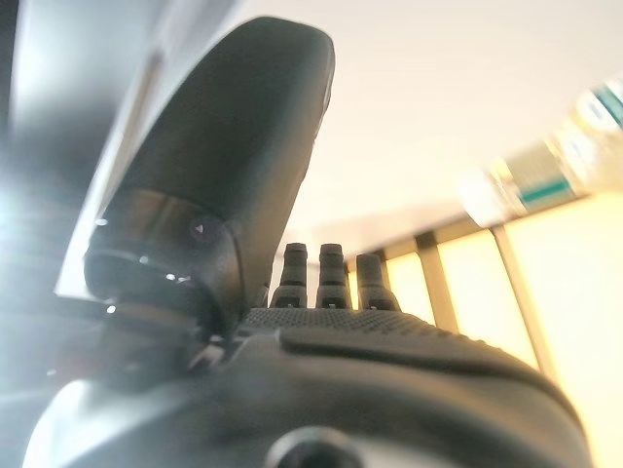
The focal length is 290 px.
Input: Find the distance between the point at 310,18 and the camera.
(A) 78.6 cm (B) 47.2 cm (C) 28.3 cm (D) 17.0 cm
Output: C
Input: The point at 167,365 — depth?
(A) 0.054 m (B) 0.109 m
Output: A
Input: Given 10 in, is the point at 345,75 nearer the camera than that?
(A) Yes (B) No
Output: B
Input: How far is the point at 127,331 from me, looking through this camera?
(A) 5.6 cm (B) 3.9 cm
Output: A
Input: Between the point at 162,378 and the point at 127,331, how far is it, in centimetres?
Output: 1.1 cm
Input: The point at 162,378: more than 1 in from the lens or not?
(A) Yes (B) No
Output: A
